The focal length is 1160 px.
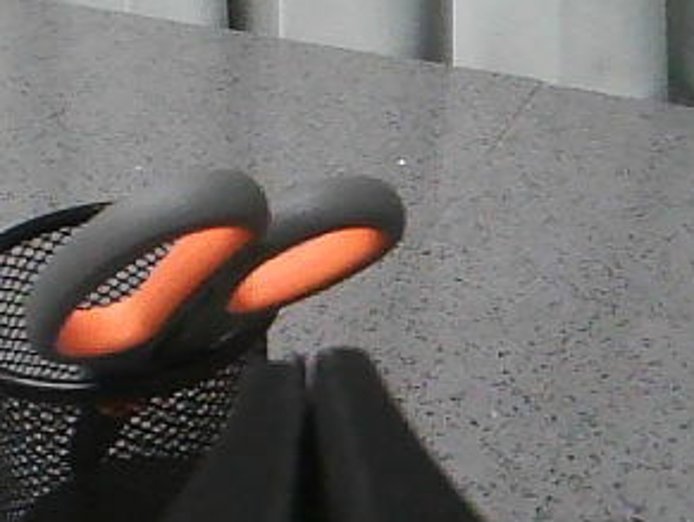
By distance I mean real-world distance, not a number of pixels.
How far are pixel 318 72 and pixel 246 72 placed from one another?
0.043 metres

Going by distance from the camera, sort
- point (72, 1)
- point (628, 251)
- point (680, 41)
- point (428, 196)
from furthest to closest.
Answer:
point (72, 1), point (680, 41), point (428, 196), point (628, 251)

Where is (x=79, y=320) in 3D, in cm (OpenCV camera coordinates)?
(-5.5, 1.2, 24.4)

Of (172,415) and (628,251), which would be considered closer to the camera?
(172,415)

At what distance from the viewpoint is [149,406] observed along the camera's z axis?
28.2cm

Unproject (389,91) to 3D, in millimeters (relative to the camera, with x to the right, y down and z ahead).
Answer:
(25, -97, 665)

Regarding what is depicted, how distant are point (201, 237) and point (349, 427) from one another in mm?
129

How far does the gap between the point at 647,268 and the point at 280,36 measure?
1.118 feet

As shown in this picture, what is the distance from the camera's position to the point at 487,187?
1.854 feet

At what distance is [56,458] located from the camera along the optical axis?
0.287m

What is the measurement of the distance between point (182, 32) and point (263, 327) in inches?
19.26

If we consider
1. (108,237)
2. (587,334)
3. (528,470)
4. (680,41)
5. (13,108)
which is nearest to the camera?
(108,237)

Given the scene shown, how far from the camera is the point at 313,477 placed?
9.4 centimetres

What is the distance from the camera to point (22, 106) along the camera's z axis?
2.112 feet

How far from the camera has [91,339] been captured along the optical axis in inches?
9.79

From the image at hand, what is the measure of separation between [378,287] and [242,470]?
1.297 feet

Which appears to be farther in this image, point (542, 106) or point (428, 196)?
point (542, 106)

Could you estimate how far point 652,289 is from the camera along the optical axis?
1.601 feet

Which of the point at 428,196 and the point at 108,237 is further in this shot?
the point at 428,196

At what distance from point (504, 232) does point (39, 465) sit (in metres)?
0.285

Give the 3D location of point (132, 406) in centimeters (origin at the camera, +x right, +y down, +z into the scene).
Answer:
(-5.1, 3.4, 27.9)

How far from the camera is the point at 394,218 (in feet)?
0.793

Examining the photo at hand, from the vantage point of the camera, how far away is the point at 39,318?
0.228 m
